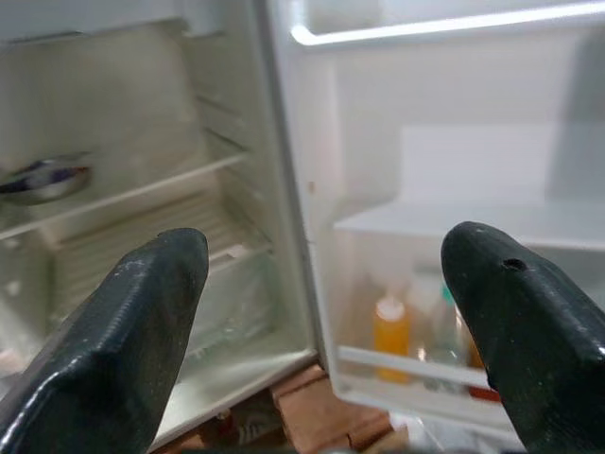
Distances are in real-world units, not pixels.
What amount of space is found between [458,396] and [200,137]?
59.8 cm

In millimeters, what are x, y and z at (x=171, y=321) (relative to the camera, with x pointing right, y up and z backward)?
(-26, -19, -76)

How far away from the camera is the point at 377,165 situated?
0.46 meters

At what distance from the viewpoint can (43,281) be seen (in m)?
0.64

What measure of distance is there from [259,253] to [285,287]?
3.43 inches

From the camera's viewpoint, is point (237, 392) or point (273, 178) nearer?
point (273, 178)

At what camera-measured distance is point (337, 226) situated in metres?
0.45

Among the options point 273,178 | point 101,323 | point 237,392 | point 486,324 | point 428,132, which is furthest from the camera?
point 237,392

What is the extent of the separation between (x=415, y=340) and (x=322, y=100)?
0.37m

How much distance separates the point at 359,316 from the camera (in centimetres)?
56.5

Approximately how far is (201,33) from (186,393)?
1.973 ft

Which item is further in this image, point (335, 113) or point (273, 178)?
point (273, 178)

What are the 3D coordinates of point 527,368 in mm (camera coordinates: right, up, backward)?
(40, -26, -69)

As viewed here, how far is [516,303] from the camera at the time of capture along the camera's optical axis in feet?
0.23

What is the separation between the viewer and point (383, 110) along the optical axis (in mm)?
425

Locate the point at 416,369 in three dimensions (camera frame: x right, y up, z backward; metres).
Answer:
(0.156, -0.200, -0.536)

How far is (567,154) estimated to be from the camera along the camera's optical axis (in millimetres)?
383

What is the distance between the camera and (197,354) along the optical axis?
0.73m

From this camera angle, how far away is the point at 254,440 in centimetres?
85.3

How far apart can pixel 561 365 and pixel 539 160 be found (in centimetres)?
40.2

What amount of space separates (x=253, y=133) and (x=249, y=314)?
359 mm

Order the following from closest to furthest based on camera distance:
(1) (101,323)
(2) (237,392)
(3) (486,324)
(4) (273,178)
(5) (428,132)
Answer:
1. (1) (101,323)
2. (3) (486,324)
3. (5) (428,132)
4. (4) (273,178)
5. (2) (237,392)
